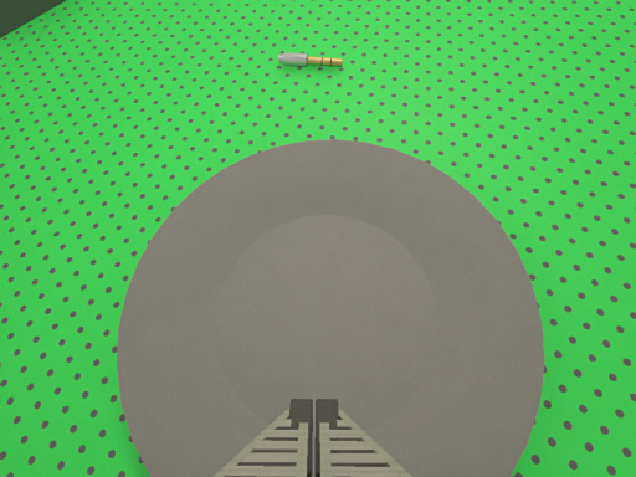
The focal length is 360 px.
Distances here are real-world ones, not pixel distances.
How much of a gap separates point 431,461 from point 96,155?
30.8 cm

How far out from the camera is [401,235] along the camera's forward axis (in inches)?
9.10

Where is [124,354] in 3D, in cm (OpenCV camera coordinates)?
(-10.7, 6.4, 19.7)

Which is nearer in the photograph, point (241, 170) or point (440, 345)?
point (440, 345)

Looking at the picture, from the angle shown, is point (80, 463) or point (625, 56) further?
point (625, 56)

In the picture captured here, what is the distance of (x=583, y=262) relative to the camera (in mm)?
221

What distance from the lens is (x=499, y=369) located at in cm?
18.6

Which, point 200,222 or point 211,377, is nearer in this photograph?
point 211,377

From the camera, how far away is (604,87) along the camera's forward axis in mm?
275

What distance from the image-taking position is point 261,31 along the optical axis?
327 millimetres

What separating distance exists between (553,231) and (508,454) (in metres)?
0.138

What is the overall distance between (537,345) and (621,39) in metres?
0.280

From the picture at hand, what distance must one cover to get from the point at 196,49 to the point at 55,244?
0.669 feet

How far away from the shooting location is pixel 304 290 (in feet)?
0.730

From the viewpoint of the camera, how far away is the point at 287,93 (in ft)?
0.965

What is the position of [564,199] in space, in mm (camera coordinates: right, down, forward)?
(165, -26, 239)

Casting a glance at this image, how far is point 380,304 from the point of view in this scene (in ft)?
0.707
